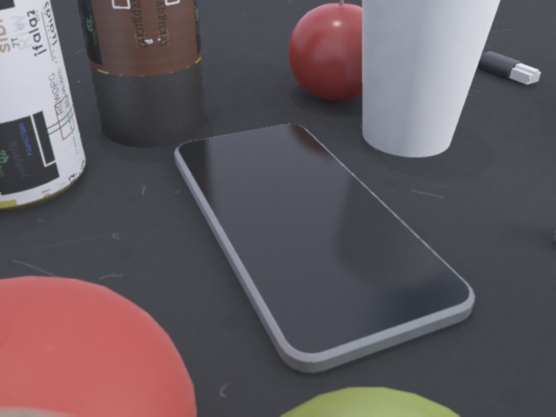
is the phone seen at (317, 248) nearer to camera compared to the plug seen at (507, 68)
Yes
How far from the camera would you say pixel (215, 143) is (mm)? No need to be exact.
275mm
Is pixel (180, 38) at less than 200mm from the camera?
No
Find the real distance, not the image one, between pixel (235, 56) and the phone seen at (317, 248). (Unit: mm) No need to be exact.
246mm
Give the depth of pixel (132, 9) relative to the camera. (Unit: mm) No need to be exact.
246mm
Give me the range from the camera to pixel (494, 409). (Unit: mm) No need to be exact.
158mm
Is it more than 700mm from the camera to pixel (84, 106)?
No
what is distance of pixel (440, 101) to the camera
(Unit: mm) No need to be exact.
261mm
